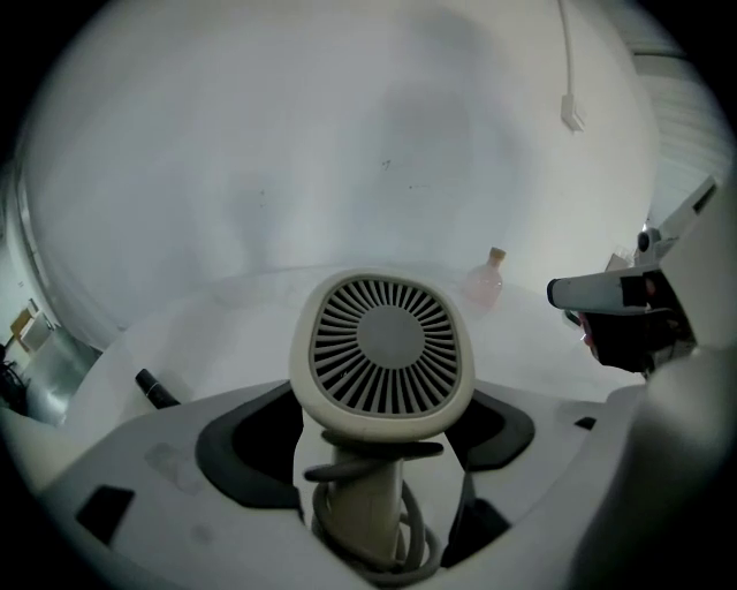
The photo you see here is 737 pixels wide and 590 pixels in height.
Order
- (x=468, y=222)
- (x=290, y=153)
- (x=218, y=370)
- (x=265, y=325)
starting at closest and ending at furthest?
(x=218, y=370) < (x=265, y=325) < (x=290, y=153) < (x=468, y=222)

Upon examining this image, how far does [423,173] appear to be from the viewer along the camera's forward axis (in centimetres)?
29.8

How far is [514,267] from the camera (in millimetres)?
456

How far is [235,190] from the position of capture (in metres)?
0.26

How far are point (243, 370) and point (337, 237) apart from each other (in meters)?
0.29

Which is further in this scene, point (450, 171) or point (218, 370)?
point (450, 171)

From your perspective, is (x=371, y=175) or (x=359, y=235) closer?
(x=371, y=175)

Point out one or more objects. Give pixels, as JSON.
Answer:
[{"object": "hair dryer", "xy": [389, 345]}, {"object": "cord", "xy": [334, 543]}]

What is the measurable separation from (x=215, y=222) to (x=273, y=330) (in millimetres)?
310

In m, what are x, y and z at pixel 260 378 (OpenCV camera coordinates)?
(-0.101, 0.078, 0.134)

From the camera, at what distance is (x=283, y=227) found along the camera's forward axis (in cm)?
32.1

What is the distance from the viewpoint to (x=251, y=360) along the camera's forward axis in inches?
5.82

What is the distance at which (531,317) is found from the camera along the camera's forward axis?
0.30 m

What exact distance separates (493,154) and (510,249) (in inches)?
10.47

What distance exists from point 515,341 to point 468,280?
144 mm

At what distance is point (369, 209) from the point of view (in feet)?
1.07

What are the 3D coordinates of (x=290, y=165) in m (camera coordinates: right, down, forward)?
(-0.148, -0.236, 0.259)

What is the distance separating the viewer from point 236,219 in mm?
292
